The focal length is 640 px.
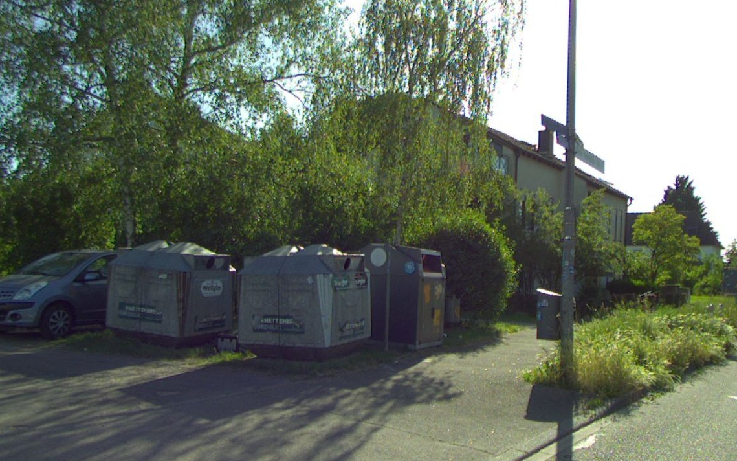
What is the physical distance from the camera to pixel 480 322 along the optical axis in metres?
16.2

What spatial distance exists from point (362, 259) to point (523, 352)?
325 cm

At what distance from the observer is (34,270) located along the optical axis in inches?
411

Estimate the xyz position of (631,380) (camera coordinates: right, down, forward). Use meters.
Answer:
(3.35, 1.85, 8.24)

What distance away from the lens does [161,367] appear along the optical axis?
7.78m

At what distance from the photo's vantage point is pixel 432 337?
1116 cm

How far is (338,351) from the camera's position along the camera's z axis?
29.9ft

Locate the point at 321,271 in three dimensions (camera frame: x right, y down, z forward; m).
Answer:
(-0.62, 0.53, 8.54)

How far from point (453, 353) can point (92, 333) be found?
576cm

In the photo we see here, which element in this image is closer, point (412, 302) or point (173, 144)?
point (412, 302)

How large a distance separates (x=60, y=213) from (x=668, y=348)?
15.5 meters

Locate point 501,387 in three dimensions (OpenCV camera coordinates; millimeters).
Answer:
(1660, 1885, 7973)

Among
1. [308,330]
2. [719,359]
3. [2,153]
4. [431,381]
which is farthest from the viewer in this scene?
[2,153]

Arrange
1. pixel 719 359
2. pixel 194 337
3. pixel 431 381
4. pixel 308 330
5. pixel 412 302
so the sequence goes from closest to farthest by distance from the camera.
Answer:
pixel 431 381 < pixel 308 330 < pixel 194 337 < pixel 412 302 < pixel 719 359

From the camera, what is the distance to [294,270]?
8725 millimetres

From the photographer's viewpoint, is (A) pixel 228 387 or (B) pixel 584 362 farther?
(B) pixel 584 362

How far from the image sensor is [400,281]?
1090 cm

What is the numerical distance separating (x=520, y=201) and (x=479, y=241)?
1612 centimetres

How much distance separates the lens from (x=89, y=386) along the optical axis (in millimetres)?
6485

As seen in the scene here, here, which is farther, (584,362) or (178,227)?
(178,227)

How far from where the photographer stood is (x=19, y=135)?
13771 millimetres

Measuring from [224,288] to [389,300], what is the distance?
2.77 metres

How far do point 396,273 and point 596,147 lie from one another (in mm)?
3634
